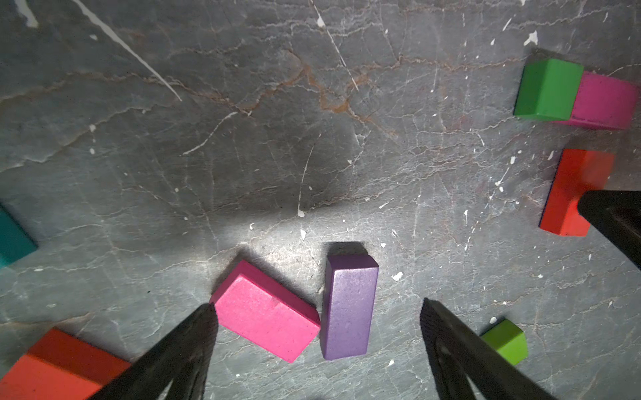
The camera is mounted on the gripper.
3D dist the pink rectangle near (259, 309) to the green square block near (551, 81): 21 centimeters.
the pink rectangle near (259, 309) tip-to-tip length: 6 centimeters.
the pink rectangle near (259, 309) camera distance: 12 centimeters.
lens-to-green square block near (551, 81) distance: 13 centimeters.
